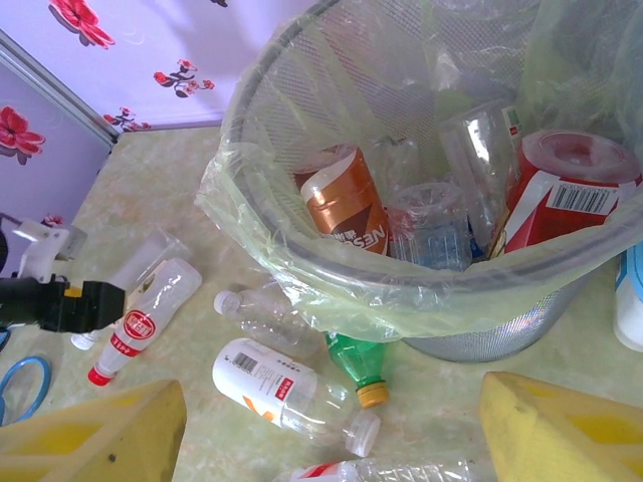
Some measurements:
- Depth reading at the spot at (492,287)?
1. 158 millimeters 2. 292 millimeters
- 1
- The white-labelled bottle at (287,387) is how far from the spot at (93,18)?
1. 627 millimeters 2. 361 millimeters
- 1
- depth check: the spot at (570,280) vs the white-labelled bottle at (287,387), which is farther
1. the white-labelled bottle at (287,387) 2. the spot at (570,280)
- 1
- Distance to the spot at (482,350) exceeds distance to the spot at (526,390) by how much?
1. 542 millimeters 2. 275 millimeters 3. 1069 millimeters 4. 139 millimeters
- 2
- How far back from the lens is the spot at (454,409)?
1. 217 millimeters 2. 696 millimeters 3. 389 millimeters 4. 1245 millimeters
- 3
- How far is the spot at (526,390) from the spot at (492,287)?
1. 39 millimeters 2. 58 millimeters 3. 85 millimeters 4. 27 millimeters
- 3
- Distance of the spot at (505,315) from the lens?
1. 63 millimeters 2. 105 millimeters 3. 38 millimeters 4. 173 millimeters
- 4
- What's the depth of the spot at (93,18) in this frame?
1. 250 millimeters 2. 389 millimeters 3. 604 millimeters
- 3
